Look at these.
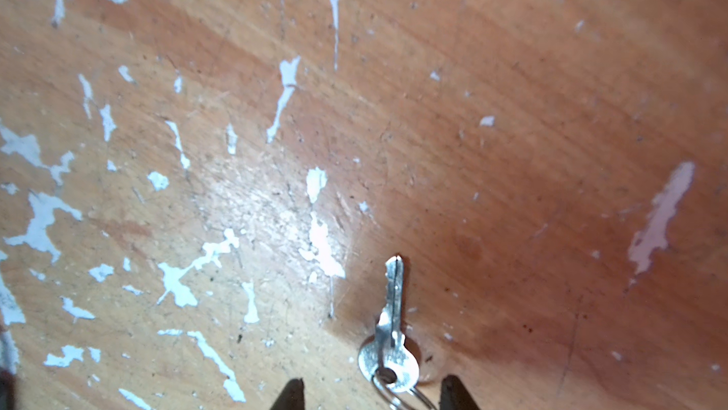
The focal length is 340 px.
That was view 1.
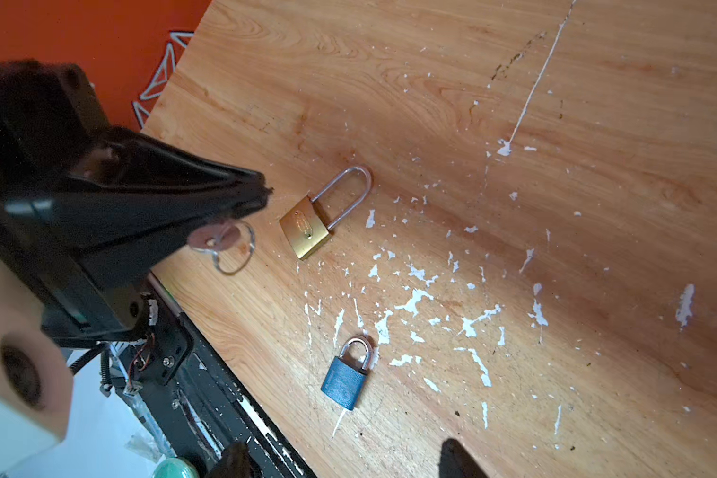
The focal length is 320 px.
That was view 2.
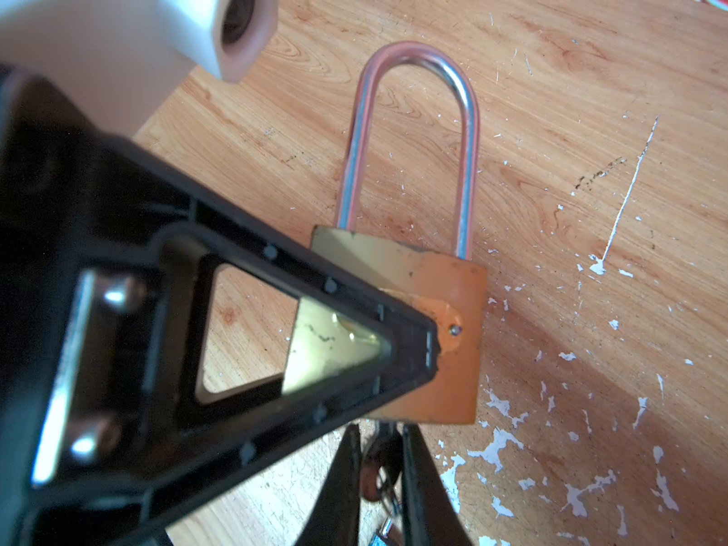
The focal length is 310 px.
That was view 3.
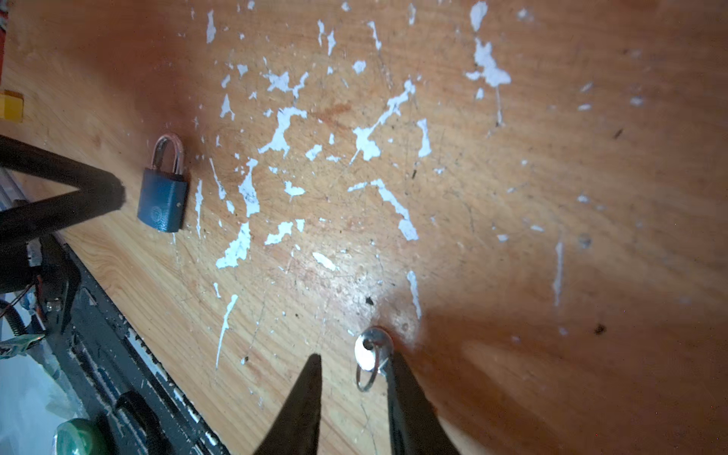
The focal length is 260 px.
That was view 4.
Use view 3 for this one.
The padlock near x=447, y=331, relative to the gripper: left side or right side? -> Right
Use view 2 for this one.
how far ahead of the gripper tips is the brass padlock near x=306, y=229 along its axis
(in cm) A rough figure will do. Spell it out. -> Twenty-eight centimetres
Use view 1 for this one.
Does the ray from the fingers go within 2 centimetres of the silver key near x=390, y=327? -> Yep
